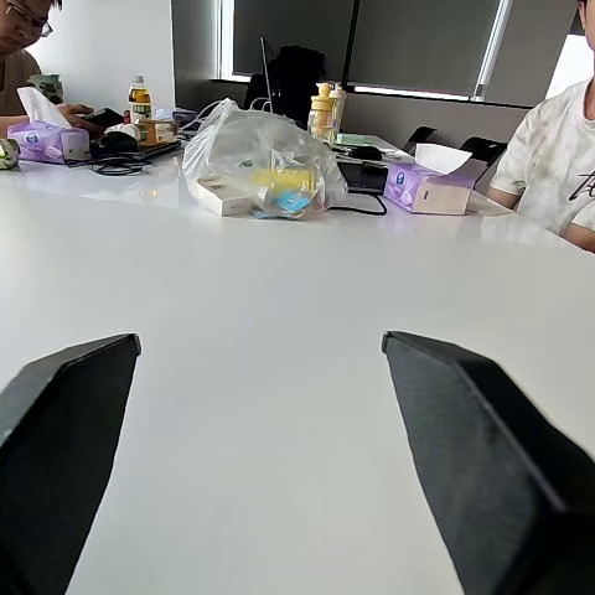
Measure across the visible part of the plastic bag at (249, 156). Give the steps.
Real span ≈ 24.7 cm
Edges: (191, 142), (345, 181)
Span in pixels = √((345 − 191)² + (181 − 142)²) = 159 px
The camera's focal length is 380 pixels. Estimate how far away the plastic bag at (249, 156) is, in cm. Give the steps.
Distance from the camera = focal length × real span / span in pixels = 380 × 24.7 / 159 = 59.0 cm
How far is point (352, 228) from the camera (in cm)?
54.0
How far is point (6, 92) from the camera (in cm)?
99.5
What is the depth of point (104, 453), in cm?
8.3
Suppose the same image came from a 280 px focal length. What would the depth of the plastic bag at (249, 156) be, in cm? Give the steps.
Distance from the camera = focal length × real span / span in pixels = 280 × 24.7 / 159 = 43.5 cm
